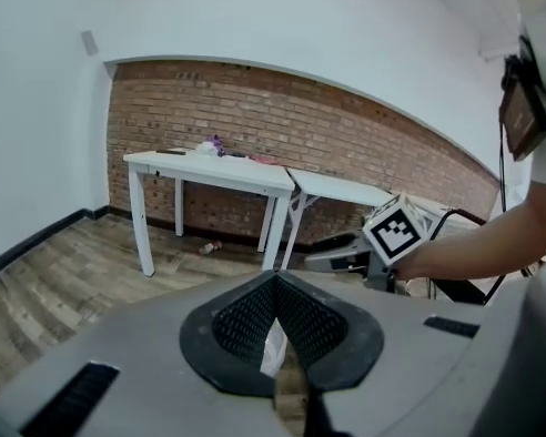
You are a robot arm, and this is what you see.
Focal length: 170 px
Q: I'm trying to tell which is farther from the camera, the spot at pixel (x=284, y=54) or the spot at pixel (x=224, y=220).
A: the spot at pixel (x=224, y=220)
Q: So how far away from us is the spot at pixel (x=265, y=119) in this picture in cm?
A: approx. 104.7 centimetres
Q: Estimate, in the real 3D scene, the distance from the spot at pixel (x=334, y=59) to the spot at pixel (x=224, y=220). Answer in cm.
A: approx. 145.5 centimetres
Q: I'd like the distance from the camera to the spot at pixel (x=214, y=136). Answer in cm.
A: approx. 98.7 centimetres
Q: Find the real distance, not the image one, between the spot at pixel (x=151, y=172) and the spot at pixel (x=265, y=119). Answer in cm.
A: approx. 81.8 centimetres
